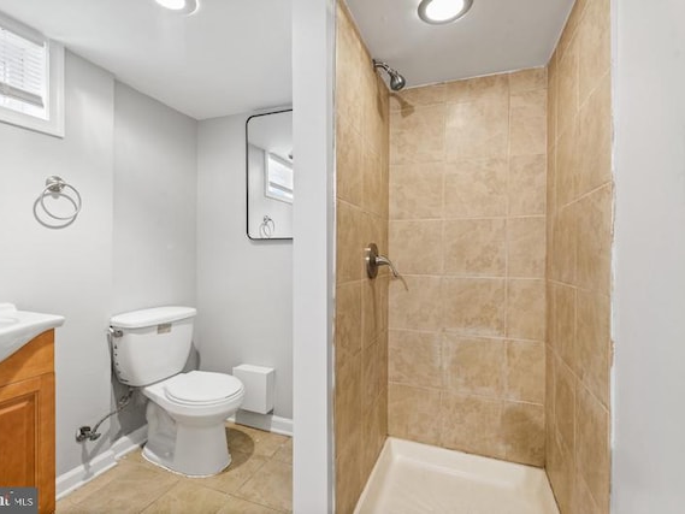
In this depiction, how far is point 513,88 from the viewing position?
1704 mm

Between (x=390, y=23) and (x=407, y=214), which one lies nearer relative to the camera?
(x=390, y=23)

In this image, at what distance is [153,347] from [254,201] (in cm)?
107

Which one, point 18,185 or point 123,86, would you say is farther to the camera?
point 123,86

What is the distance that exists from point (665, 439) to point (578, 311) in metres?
0.59

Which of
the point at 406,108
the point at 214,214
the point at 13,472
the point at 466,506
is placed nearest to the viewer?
the point at 13,472

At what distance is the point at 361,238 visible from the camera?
1440 mm

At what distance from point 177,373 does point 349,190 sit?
1.62 meters

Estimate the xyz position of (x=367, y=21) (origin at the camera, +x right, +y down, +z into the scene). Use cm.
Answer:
(10, -93, 136)

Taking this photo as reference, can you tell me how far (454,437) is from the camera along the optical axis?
181cm

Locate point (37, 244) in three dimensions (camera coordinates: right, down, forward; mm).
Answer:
(-1393, -55, 1577)

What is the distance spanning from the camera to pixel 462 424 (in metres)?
1.79

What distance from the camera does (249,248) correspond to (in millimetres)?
2364

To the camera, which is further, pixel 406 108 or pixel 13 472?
pixel 406 108

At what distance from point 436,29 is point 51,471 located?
2388 millimetres

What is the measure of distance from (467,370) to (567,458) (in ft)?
1.81

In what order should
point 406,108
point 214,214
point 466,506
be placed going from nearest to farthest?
1. point 466,506
2. point 406,108
3. point 214,214

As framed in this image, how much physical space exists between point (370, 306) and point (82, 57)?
189 cm

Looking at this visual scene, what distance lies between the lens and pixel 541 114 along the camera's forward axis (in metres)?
1.67

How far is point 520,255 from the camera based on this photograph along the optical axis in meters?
1.70

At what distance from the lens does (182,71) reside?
73.8 inches

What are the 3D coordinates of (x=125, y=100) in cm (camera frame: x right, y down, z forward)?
(-126, -91, 201)

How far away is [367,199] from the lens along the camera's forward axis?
152cm
